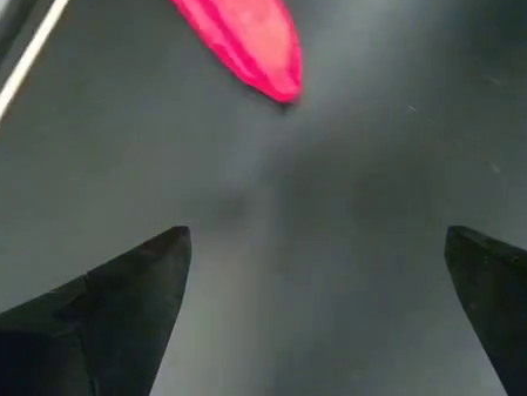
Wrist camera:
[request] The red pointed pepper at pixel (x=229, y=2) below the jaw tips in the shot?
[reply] No.
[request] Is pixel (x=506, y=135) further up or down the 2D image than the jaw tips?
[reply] In the 2D image, pixel (x=506, y=135) appears further up.
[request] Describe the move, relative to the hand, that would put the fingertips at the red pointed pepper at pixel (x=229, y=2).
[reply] Measured from the fingertips in the gripper frame, the red pointed pepper at pixel (x=229, y=2) lies 1.5 in to the left, 2.8 in up and 3.5 in forward.
